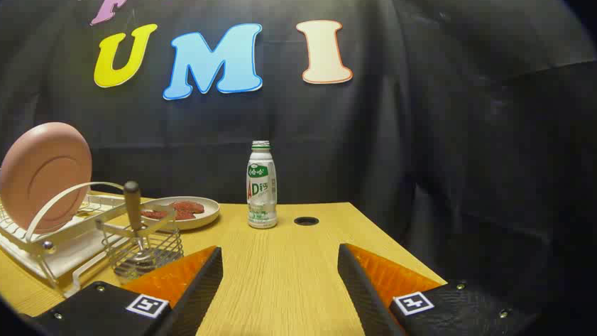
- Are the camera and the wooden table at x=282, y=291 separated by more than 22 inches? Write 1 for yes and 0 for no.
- 0
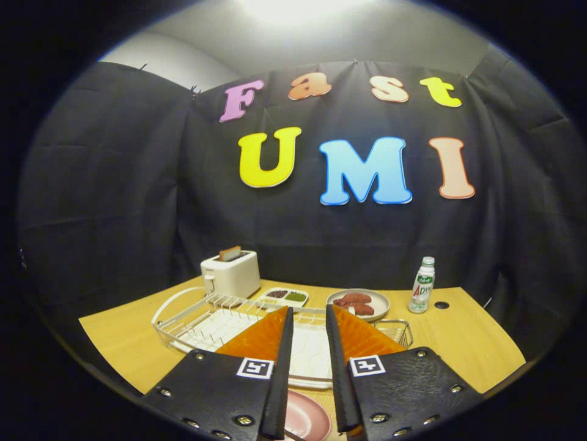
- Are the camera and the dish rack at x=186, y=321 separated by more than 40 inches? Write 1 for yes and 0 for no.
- 0
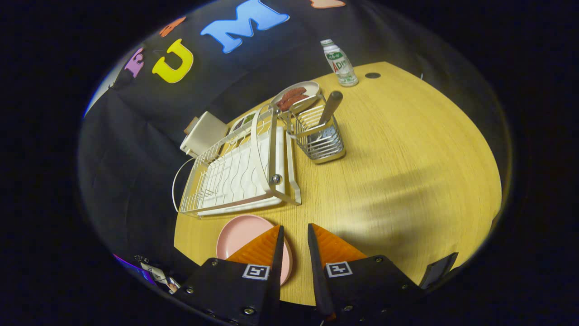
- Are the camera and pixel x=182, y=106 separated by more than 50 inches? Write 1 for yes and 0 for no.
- 0
